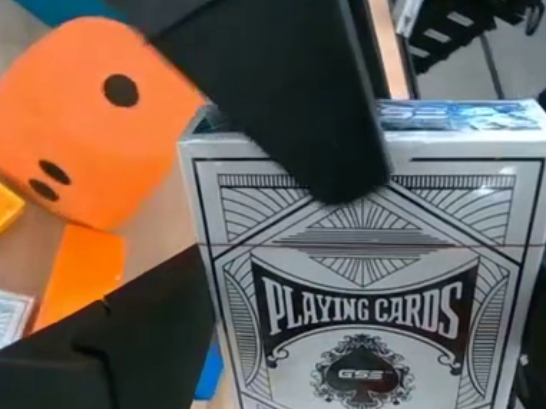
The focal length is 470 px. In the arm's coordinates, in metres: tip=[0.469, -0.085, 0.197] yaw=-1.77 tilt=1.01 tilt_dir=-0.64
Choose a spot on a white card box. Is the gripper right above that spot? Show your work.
White card box: at (371, 290)
Spot straight below the gripper: (356, 253)
Offset right in the image: about -0.008 m (measured parallel to the ground, though from here the point appears right of the landing spot)
Offset up in the image: about -0.013 m
Image right, in the arm's axes = (cos(yaw), sin(yaw)) = (cos(-1.77), sin(-1.77)) = (-0.198, -0.980)
Image up, in the arm's axes = (-sin(yaw), cos(yaw)) = (0.980, -0.198)
Move = offset right * image right + offset up * image up = -0.008 * (-0.198, -0.980) + (-0.013) * (0.980, -0.198) = (-0.011, 0.010) m
New position = tip + move = (0.469, -0.085) + (-0.011, 0.010) = (0.458, -0.075) m
Length of the move = sqrt((-0.011)^2 + 0.010^2) = 0.015 m
Lined up (within 0.02 m)? 0.015 < 0.02, so yes
